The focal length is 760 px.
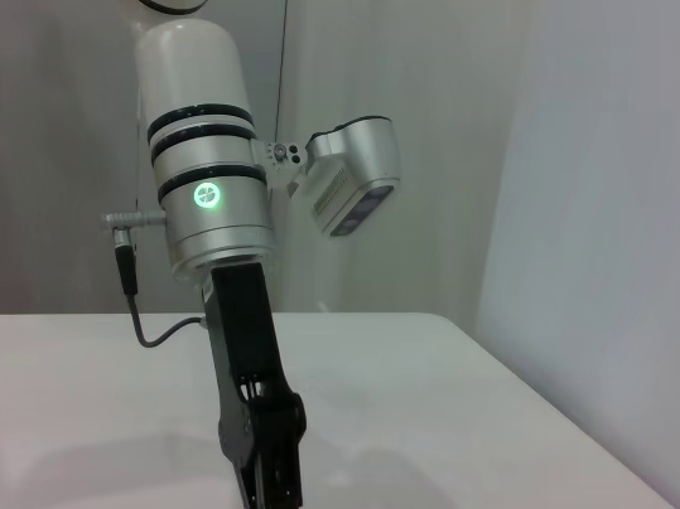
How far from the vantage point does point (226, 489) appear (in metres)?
0.521

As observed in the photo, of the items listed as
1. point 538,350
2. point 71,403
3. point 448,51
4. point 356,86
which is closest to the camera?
point 71,403

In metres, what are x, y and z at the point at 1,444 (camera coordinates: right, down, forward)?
(-0.234, 0.132, 0.536)

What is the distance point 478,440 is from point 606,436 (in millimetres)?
135

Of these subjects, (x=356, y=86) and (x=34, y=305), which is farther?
(x=34, y=305)

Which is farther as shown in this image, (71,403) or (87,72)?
(87,72)

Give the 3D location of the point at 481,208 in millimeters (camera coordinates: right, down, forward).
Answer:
(177, -58, 957)

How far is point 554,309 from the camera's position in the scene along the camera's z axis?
770mm

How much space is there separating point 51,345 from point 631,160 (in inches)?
21.31

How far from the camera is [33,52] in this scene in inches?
70.56

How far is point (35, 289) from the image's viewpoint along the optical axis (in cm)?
196.1

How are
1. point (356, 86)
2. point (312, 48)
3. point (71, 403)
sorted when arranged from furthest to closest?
point (312, 48)
point (356, 86)
point (71, 403)

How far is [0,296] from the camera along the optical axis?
194.7 centimetres

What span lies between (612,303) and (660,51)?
221 millimetres

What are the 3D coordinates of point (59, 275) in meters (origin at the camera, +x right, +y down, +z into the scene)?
(-0.713, 0.053, 1.965)

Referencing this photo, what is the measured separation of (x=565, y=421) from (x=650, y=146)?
254 millimetres

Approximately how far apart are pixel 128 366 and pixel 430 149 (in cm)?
59.7

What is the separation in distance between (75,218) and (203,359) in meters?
1.348

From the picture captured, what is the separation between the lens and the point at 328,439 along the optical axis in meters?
0.602

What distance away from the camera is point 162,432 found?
57.8 cm

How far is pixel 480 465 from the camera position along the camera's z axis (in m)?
0.597

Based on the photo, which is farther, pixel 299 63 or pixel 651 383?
pixel 299 63

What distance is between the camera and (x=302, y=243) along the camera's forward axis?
1.755 metres
